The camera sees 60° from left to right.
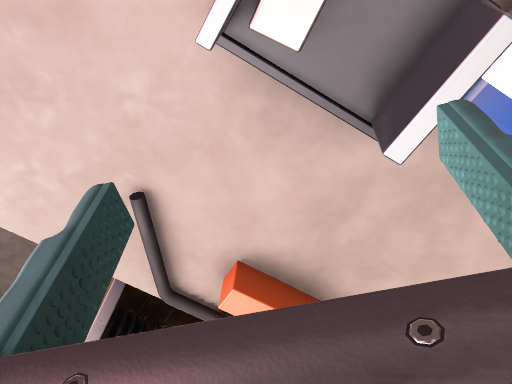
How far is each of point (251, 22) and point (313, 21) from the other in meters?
0.041

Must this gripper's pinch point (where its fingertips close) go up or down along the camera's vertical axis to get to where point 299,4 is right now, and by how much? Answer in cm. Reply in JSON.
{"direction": "up", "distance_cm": 11.5}

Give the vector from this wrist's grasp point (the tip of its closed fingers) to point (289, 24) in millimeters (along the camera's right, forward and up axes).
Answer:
(17, 142, 104)

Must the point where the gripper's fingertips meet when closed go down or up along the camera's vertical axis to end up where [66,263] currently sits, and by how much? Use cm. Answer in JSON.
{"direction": "down", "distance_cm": 2.7}

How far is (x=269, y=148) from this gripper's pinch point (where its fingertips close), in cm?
25.1

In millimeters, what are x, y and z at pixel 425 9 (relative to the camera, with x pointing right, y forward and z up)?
(119, 308, 128)

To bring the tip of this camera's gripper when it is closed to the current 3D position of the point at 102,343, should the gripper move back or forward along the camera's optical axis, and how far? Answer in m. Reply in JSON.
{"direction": "back", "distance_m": 0.082}

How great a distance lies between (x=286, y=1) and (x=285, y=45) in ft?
0.092

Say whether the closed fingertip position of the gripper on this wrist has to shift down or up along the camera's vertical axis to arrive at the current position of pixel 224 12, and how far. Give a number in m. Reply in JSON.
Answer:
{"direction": "up", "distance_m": 0.100}

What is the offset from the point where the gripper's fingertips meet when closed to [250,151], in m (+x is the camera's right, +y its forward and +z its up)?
(-0.011, 0.252, 0.030)

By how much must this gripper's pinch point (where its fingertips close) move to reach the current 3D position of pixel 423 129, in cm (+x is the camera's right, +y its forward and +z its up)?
(10.6, 14.1, 3.4)

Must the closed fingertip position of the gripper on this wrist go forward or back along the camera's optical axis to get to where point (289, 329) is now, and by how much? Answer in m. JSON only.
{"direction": "back", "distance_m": 0.090}

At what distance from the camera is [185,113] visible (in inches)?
15.30

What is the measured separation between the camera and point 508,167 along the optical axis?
4.01 inches

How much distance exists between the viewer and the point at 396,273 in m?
0.470

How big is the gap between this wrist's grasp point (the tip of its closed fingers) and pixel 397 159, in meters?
0.181

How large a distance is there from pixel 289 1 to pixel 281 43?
27 millimetres

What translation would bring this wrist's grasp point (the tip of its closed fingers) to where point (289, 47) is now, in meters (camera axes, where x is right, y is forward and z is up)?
(0.017, 0.150, 0.092)

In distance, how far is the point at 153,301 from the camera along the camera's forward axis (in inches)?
53.13

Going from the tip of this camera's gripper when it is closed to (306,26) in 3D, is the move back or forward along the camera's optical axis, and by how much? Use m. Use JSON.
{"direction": "forward", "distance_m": 0.141}
